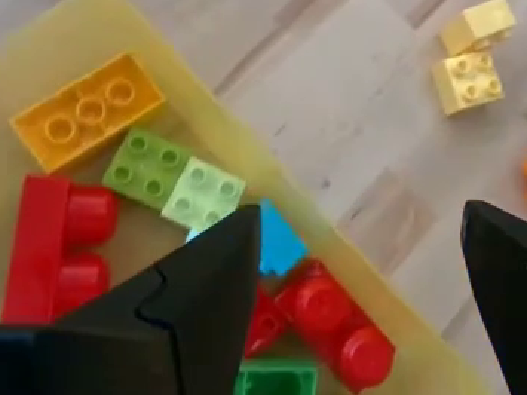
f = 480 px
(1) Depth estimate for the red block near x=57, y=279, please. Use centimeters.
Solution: 20.8
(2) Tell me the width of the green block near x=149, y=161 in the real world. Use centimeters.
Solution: 3.1
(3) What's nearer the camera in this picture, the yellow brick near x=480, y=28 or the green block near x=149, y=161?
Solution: green block
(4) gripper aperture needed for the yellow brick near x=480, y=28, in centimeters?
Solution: 2.6
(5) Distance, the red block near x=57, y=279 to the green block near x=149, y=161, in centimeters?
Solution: 6.6
